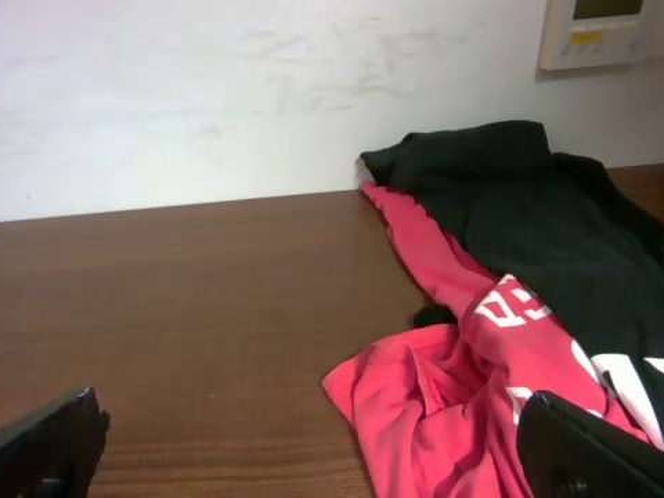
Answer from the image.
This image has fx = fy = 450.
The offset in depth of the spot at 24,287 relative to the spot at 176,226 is -0.11 m.
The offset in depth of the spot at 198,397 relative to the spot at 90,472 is 0.23 m.
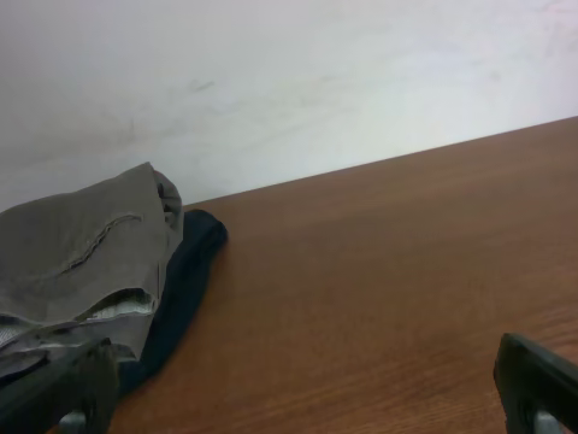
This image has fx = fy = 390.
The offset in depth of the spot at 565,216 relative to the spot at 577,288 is 0.09 m.
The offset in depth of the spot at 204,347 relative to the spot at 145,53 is -0.18 m.
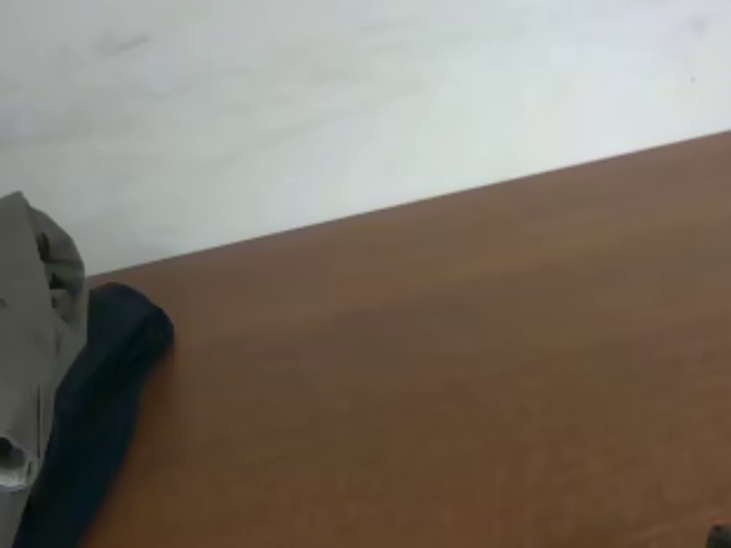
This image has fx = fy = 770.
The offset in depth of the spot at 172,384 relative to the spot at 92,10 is -0.08 m.
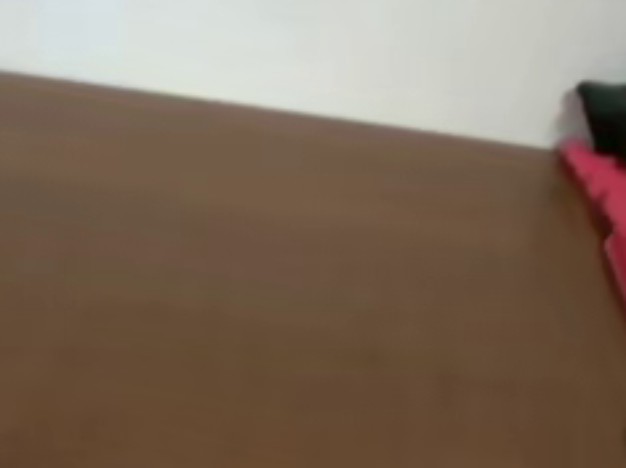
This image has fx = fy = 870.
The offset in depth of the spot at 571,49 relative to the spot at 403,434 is 0.23 m.
